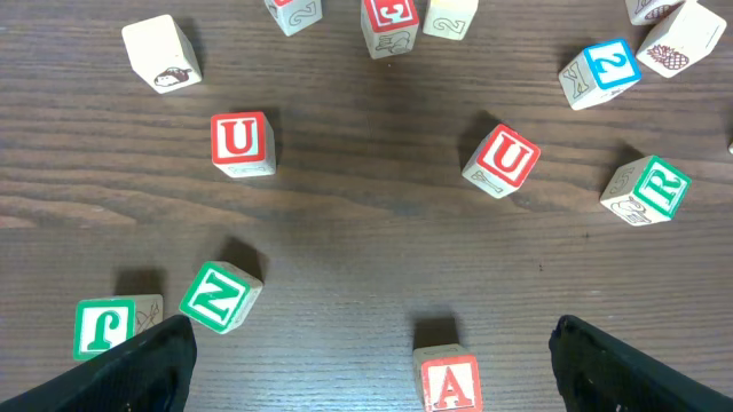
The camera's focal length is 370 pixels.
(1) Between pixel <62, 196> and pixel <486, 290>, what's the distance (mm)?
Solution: 272 millimetres
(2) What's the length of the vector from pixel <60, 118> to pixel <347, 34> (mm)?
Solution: 197 millimetres
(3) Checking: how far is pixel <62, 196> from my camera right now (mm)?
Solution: 231 millimetres
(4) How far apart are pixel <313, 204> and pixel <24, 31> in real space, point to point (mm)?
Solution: 228 millimetres
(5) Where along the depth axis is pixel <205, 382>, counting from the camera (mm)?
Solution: 217 millimetres
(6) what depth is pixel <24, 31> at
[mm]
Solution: 248 millimetres
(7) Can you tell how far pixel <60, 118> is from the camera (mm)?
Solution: 239 millimetres
